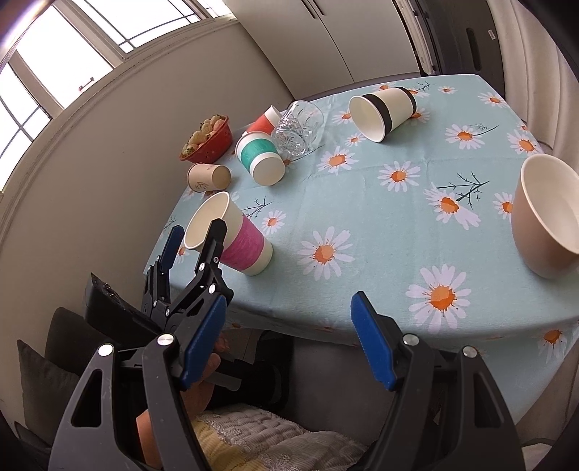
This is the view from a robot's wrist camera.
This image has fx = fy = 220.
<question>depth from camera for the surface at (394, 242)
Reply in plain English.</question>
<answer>I'd say 20.3 centimeters.</answer>
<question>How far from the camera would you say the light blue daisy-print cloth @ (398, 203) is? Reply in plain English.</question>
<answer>About 22.3 centimeters from the camera.</answer>
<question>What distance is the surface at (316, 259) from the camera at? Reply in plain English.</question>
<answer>Roughly 24.4 centimeters.</answer>
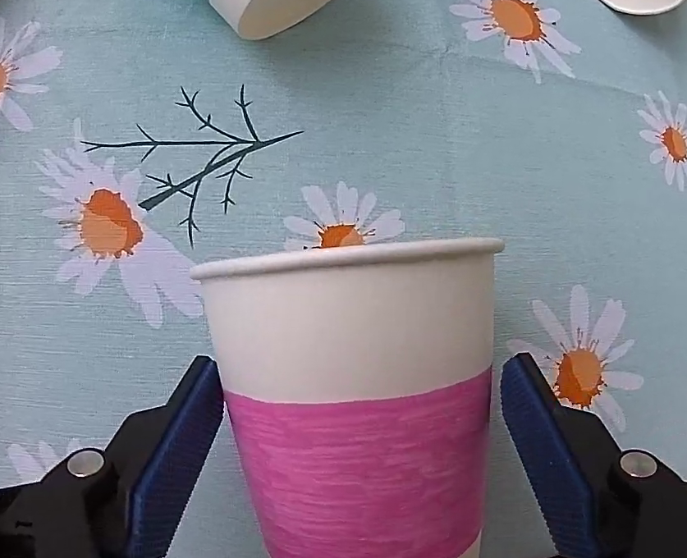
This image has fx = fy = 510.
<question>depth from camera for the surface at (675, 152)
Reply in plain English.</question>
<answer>I'd say 20.9 centimeters.</answer>
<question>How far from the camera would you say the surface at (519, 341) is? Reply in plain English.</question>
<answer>About 17.3 centimeters from the camera.</answer>
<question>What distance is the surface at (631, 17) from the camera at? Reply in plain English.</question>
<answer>Roughly 21.8 centimeters.</answer>
